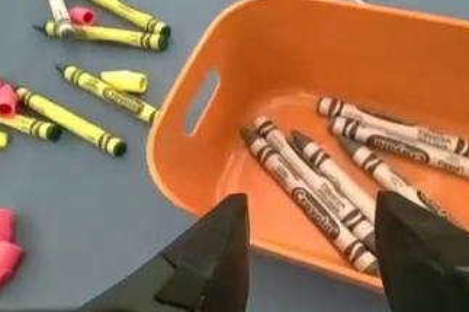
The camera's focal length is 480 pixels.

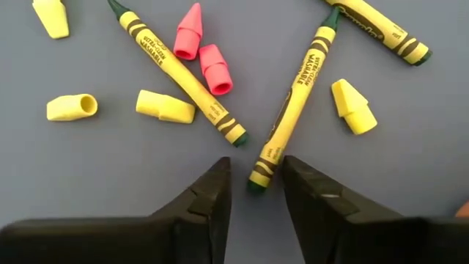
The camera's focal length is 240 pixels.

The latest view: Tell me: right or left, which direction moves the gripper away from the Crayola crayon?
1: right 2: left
2
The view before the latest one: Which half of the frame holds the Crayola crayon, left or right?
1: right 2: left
2
